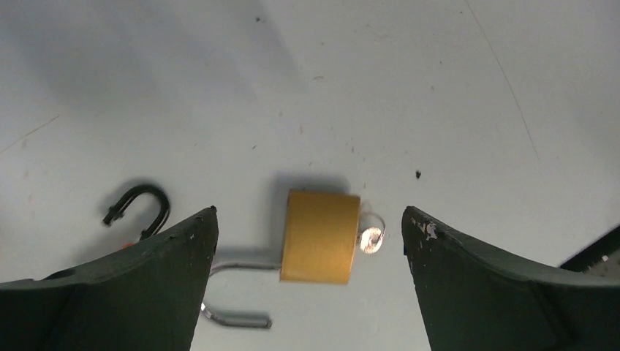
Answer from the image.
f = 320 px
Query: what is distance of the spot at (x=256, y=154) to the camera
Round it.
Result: about 9 in
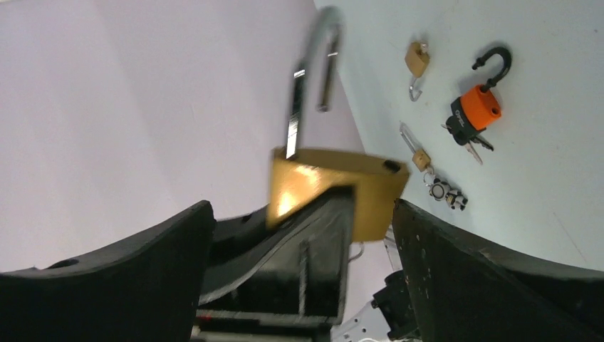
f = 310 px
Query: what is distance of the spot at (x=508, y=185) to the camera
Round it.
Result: about 13 in
